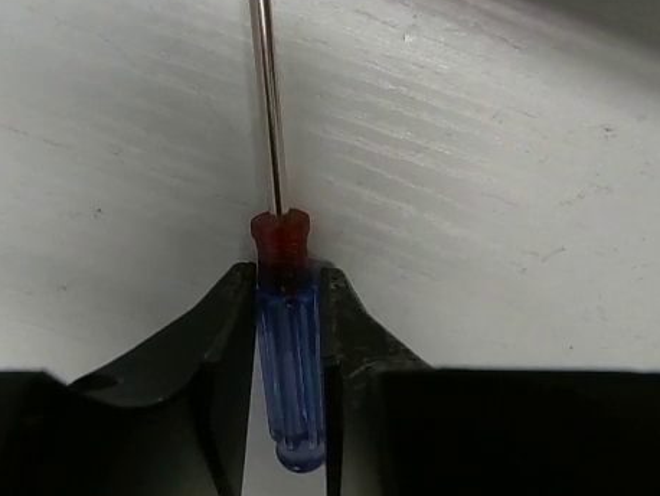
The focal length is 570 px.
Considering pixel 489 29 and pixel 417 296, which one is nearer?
pixel 489 29

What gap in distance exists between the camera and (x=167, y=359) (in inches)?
3.35

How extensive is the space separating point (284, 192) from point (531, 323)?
7.8cm

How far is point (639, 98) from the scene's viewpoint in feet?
0.45

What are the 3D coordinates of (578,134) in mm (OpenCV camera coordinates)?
(61, -28, 139)

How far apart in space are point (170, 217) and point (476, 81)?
82 mm

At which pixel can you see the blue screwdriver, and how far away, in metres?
[291, 369], 0.151 metres

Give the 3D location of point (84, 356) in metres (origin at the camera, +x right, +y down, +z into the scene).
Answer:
(-0.070, 0.031, 0.159)

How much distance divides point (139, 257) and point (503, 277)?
97mm

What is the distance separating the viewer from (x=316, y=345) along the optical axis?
0.501 feet

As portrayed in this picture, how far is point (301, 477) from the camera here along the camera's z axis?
0.18 meters

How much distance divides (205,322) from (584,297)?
0.11 m

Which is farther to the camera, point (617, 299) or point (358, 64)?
point (617, 299)

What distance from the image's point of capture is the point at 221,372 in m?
0.10

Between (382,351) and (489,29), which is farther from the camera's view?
(489,29)

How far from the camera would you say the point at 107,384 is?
72mm

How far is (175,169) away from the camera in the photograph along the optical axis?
0.14 meters

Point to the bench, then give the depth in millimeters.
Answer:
(32,81), 129 millimeters

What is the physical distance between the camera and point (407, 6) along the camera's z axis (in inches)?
4.95
